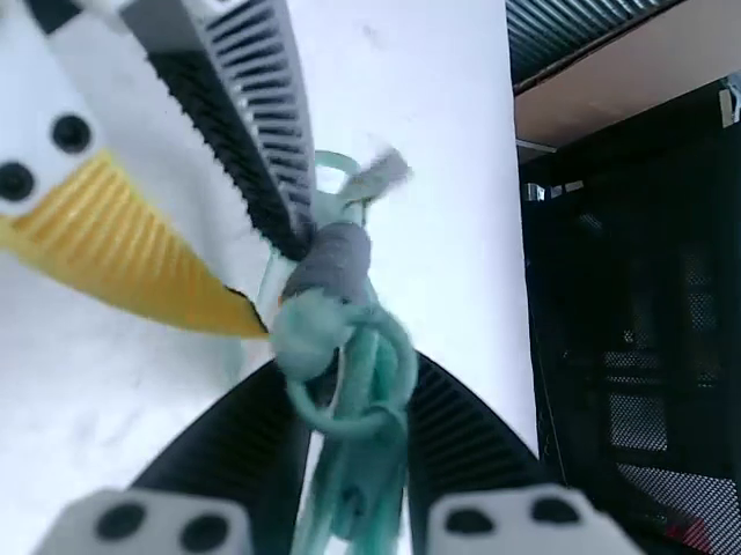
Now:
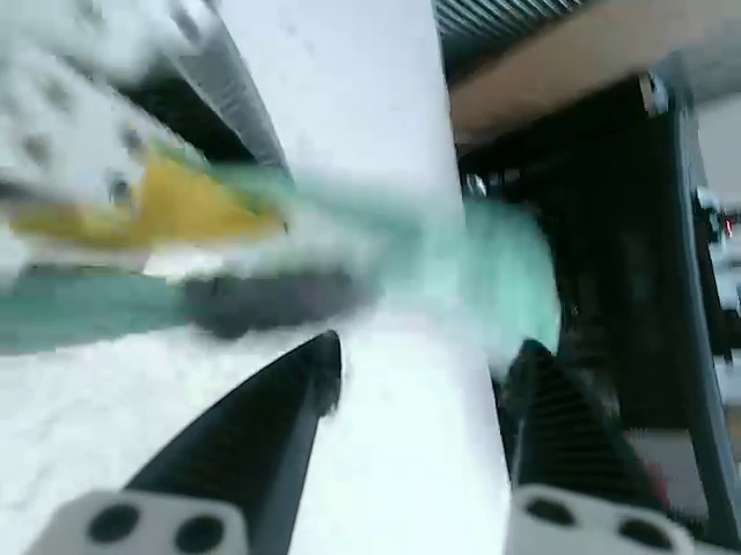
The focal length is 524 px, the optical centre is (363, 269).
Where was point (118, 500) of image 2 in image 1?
on the gripper
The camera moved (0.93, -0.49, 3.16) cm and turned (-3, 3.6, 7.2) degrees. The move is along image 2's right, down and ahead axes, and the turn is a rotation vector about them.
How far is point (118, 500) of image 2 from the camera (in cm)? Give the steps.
Match in image 1: it moves with the camera, so can't triangulate
Depth by eye ≈ 8.0 cm
